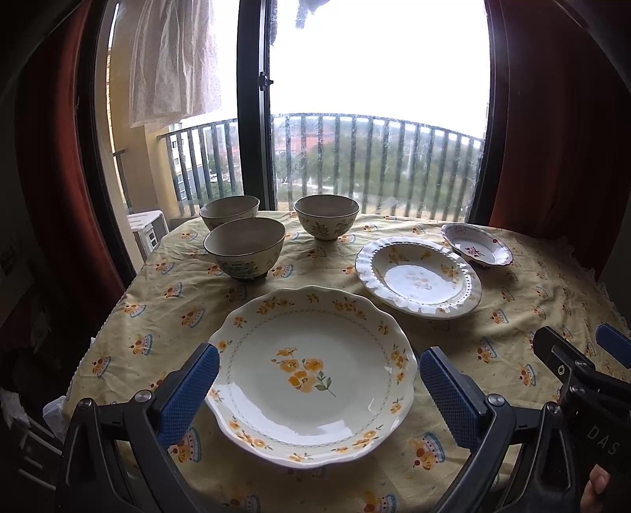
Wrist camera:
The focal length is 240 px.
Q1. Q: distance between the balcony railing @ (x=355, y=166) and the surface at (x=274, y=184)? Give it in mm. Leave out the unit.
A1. 267

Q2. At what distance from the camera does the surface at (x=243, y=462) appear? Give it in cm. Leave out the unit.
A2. 16.3

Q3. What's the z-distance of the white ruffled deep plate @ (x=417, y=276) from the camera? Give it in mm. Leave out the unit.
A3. 379

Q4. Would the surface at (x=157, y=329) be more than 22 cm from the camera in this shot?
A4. yep

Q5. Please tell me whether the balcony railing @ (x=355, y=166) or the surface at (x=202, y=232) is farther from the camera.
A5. balcony railing @ (x=355, y=166)

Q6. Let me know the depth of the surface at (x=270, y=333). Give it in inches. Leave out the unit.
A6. 11.0

